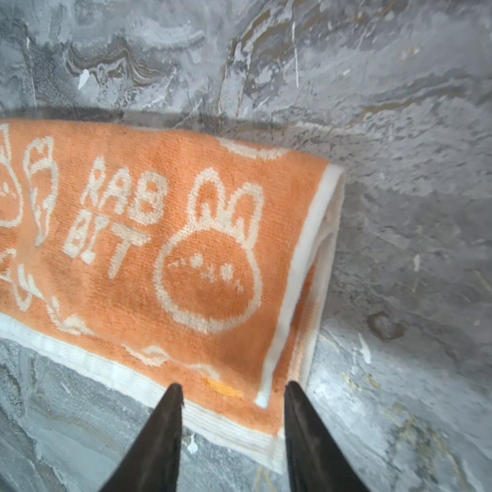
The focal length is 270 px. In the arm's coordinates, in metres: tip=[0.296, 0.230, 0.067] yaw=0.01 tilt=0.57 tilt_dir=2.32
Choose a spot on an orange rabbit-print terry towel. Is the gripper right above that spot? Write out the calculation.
Orange rabbit-print terry towel: at (151, 244)
Spot straight below the gripper: (250, 369)
Error right in the picture ~ -0.051 m
Error up in the picture ~ 0.048 m
Picture right, in the arm's axes = (cos(yaw), sin(yaw)) = (cos(0.01), sin(0.01)) = (1.000, 0.010)
Picture up, in the arm's axes = (-sin(yaw), cos(yaw)) = (-0.010, 1.000)
Move = error right * picture right + error up * picture up = -0.051 * (1.000, 0.010) + 0.048 * (-0.010, 1.000) = (-0.051, 0.047) m
Target = tip + move = (0.296, 0.230) + (-0.051, 0.047) = (0.245, 0.277) m
Distance to move = sqrt((-0.051)**2 + 0.047**2) = 0.069 m
Lined up (within 0.02 m)? 0.069 >= 0.02, so no
